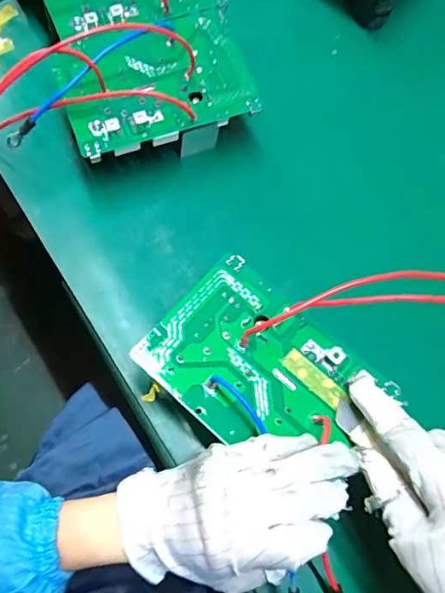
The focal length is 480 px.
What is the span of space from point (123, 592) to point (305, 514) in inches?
9.09

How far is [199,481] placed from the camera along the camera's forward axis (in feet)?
0.95

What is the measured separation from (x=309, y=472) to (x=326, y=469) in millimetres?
11

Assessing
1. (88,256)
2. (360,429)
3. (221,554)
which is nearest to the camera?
(221,554)

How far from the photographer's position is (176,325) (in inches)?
13.21

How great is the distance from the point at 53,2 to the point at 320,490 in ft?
1.53

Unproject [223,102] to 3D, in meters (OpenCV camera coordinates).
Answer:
(-0.003, -0.158, 0.414)

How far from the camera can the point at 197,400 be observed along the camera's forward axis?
12.56 inches

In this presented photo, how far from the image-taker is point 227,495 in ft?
0.92

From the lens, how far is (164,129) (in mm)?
400

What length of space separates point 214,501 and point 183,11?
0.41 m

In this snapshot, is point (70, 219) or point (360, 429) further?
point (70, 219)

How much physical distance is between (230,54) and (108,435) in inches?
14.16

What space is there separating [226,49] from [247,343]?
26.7 centimetres

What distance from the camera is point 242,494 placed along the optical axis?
0.921 feet

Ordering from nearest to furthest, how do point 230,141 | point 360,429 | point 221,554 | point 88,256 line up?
1. point 221,554
2. point 360,429
3. point 88,256
4. point 230,141

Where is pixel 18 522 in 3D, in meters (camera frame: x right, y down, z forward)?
(-0.145, 0.161, 0.308)

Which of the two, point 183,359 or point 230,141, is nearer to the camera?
point 183,359

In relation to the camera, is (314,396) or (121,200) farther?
(121,200)

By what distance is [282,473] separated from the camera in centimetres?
28.3

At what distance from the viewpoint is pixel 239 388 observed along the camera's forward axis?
0.33m

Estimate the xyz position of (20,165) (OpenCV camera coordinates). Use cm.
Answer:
(-19.0, -12.0, 42.9)

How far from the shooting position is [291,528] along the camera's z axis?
27.0 centimetres
